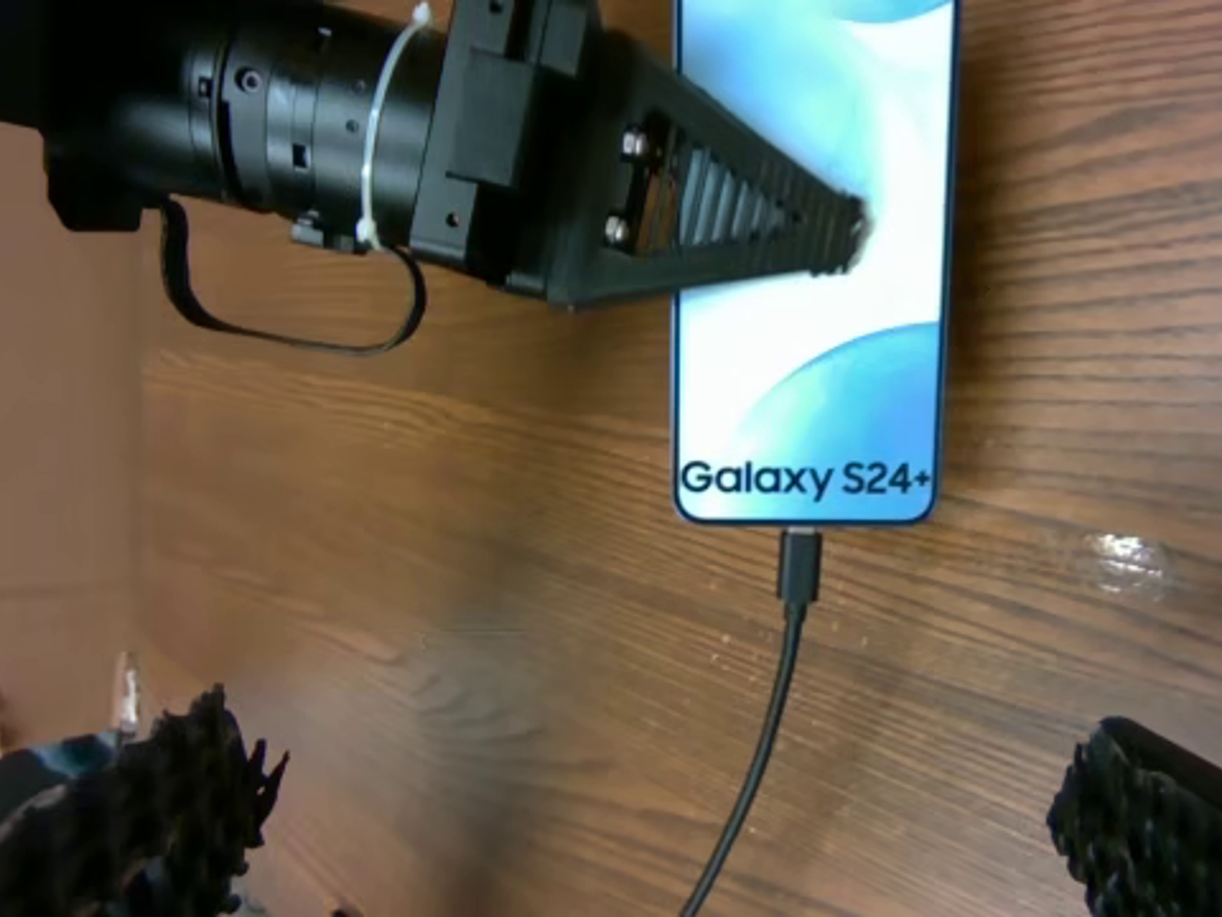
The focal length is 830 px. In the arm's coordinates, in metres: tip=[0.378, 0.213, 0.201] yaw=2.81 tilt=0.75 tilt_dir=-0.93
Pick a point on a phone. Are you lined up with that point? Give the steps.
Phone: pixel (805, 352)
Spot straight below the gripper: (1091, 551)
Gap right in the image ~ -0.054 m
Gap up in the image ~ 0.059 m
Image right, in the arm's axes = (cos(yaw), sin(yaw)) = (cos(2.81), sin(2.81)) = (-0.946, 0.326)
Image up, in the arm's axes = (-sin(yaw), cos(yaw)) = (-0.326, -0.946)
Move = gap right * image right + gap up * image up = -0.054 * (-0.946, 0.326) + 0.059 * (-0.326, -0.946) = (0.032, -0.073) m
Goal = tip + move = (0.378, 0.213) + (0.032, -0.073) = (0.410, 0.140) m
Distance to move = sqrt(0.032**2 + (-0.073)**2) = 0.080 m
Lined up (within 0.02 m)? 0.080 >= 0.02, so no
